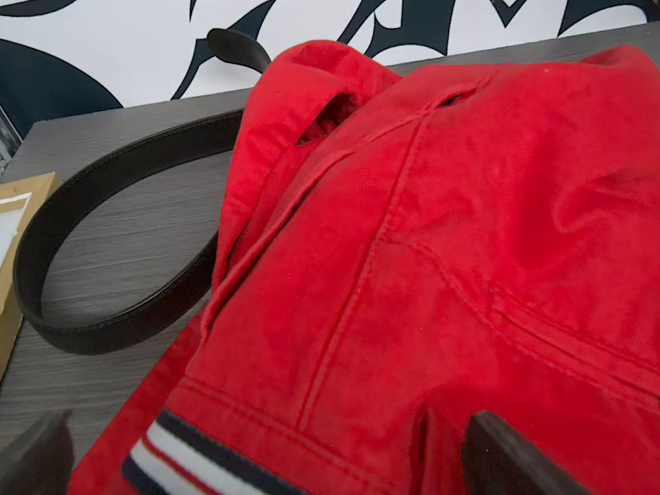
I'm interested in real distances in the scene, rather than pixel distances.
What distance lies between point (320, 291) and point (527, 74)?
0.361 feet

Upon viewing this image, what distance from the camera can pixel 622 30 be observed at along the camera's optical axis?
0.487 meters

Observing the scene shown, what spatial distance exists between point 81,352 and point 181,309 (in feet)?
0.221

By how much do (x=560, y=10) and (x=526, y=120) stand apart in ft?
1.338

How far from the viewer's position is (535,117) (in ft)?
0.507

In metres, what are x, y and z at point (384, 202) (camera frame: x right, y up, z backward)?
(0.016, 0.014, -0.134)

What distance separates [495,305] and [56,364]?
0.249m

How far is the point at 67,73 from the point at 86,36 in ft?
0.163

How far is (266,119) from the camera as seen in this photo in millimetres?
202

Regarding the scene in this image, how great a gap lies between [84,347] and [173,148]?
0.599ft

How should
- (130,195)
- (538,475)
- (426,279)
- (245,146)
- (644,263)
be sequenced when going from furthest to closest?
(130,195), (245,146), (644,263), (426,279), (538,475)

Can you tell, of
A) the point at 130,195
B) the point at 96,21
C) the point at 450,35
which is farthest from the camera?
the point at 450,35

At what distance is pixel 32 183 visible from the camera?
314mm

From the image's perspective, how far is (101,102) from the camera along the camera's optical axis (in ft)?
1.406

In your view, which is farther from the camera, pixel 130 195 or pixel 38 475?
pixel 130 195

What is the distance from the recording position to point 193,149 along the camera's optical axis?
358mm

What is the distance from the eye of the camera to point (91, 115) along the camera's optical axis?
0.429m

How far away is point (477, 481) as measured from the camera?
0.089 metres

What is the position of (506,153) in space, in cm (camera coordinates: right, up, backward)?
(5.8, 3.1, -14.9)

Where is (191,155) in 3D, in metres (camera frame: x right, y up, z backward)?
(-0.130, 0.081, -0.362)

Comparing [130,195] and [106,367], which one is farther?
[130,195]

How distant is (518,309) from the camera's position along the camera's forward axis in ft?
0.429

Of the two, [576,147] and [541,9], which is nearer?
[576,147]
